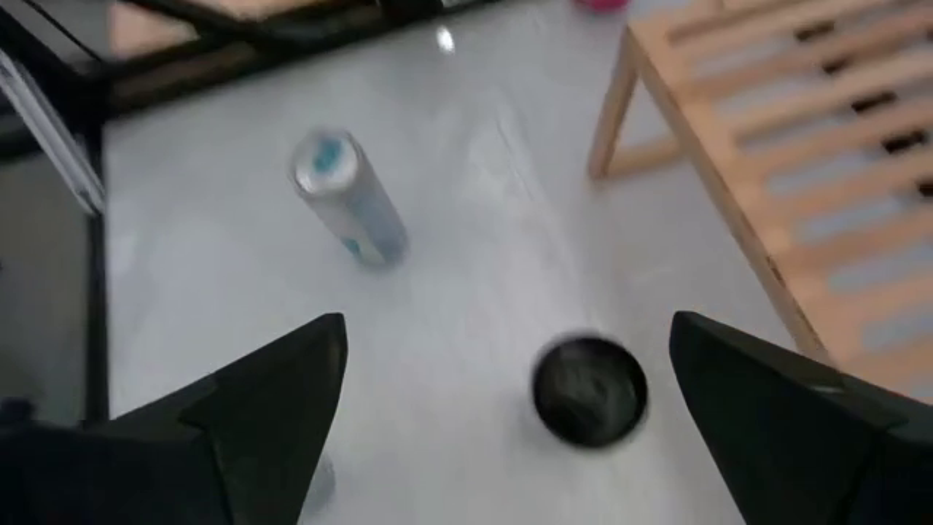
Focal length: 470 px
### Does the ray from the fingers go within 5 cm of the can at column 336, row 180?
no

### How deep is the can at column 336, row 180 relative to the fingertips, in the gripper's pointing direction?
Approximately 208 mm.

